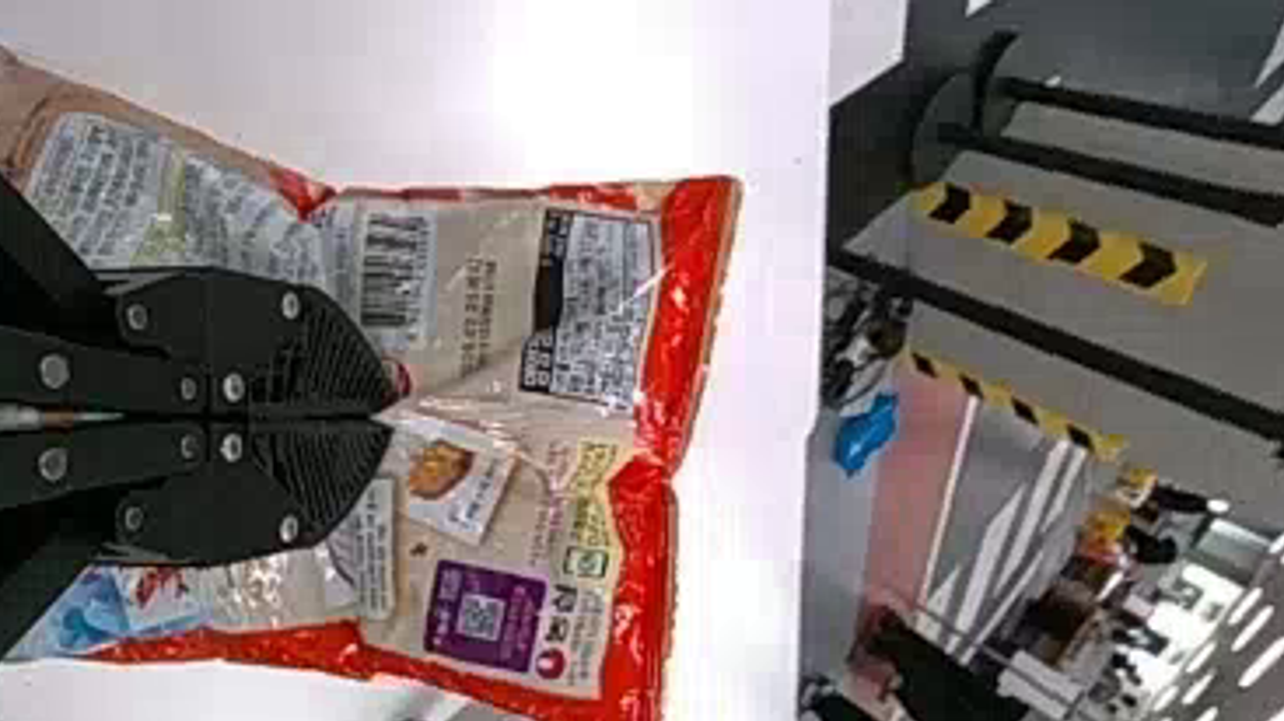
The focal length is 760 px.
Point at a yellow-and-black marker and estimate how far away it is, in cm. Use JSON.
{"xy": [1156, 271], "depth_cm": 197.9}
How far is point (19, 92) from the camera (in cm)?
23.2
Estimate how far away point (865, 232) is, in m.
2.280
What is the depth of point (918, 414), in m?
3.373
